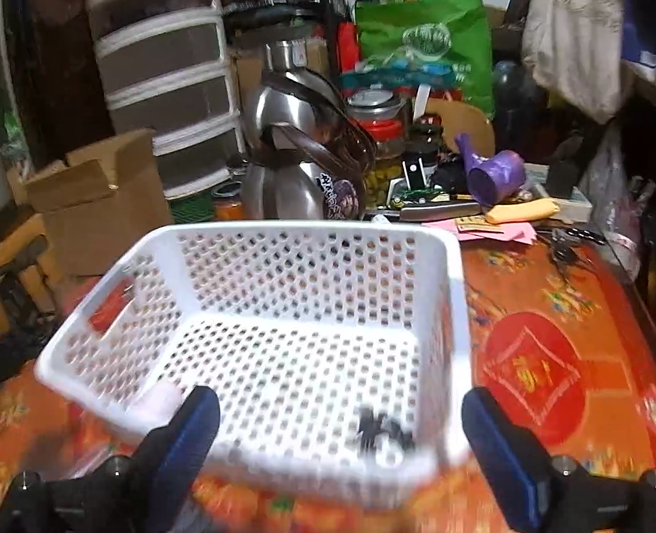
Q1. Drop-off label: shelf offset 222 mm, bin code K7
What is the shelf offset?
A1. 222 mm

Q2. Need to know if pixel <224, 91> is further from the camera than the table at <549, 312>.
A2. yes

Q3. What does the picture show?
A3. A white perforated basket with a small dark item inside sits on a table with an orange-red patterned cover, with gripper jaws in front and a cardboard box, drawers, a metal flask and other clutter behind.

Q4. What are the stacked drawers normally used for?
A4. They are normally used for storing and organizing household items.

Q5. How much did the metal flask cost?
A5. The photo doesn't show what the flask cost, so I can't tell.

